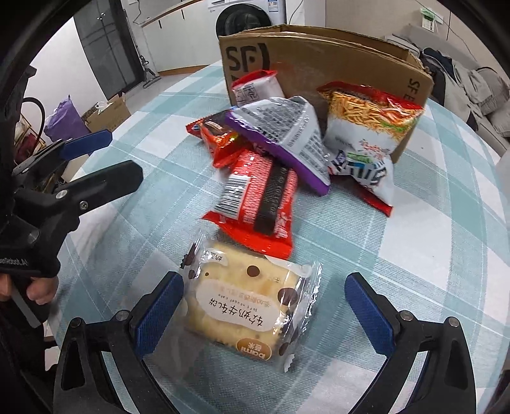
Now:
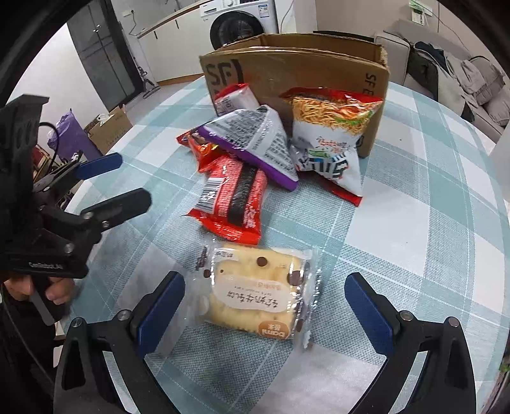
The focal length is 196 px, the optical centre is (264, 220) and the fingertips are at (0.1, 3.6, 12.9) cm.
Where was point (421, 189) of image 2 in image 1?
[444, 201]
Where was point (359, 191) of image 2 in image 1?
[390, 201]
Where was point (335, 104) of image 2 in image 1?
[378, 106]
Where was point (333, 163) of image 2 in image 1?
[373, 170]
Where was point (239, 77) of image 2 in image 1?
[264, 64]
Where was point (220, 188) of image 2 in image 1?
[245, 189]
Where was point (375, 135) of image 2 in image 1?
[407, 143]
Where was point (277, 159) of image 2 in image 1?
[313, 160]
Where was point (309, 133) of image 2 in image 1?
[351, 134]
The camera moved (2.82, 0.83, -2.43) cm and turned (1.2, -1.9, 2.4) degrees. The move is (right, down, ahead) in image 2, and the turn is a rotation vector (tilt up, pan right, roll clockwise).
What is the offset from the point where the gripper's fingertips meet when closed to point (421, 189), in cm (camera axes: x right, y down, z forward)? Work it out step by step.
Match in image 1: (444, 201)
Lens distortion: too large to triangulate
Depth ≈ 17.1 cm
Right of the camera ≈ 18.2 cm
Down from the camera ≈ -3.6 cm
Offset = (right, down, depth) - fingertips = (18.2, -3.6, 17.1) - (0.1, 3.6, 12.9) = (18.1, -7.2, 4.2) cm
Would the fingertips close on that exact spot? no
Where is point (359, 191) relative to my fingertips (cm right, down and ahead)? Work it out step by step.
Match in image 1: (390, 201)
Lens distortion: too large to triangulate
Depth ≈ 17.3 cm
Right of the camera ≈ 9.3 cm
Down from the camera ≈ -2.8 cm
Offset = (right, down, depth) - fingertips = (9.3, -2.8, 17.3) - (0.1, 3.6, 12.9) = (9.2, -6.4, 4.4) cm
Would the fingertips close on that exact spot? no
